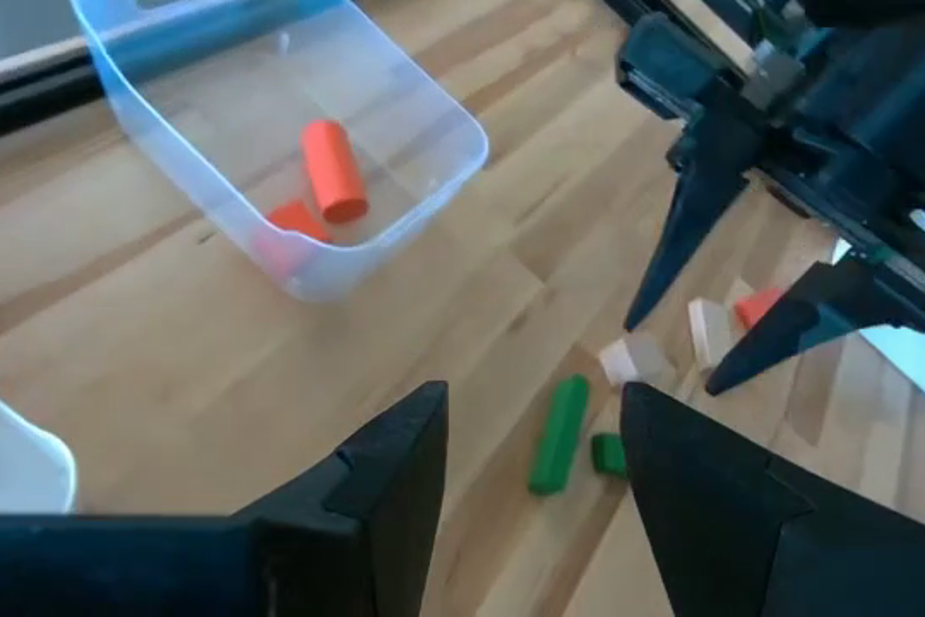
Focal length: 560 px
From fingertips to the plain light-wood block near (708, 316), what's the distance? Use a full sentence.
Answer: Distance from the claw tips to the plain light-wood block near (708, 316) is estimated at 39.2 centimeters.
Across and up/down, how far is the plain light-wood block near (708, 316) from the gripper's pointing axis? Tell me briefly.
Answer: Move the gripper 16.8 centimeters right and 10.4 centimeters down.
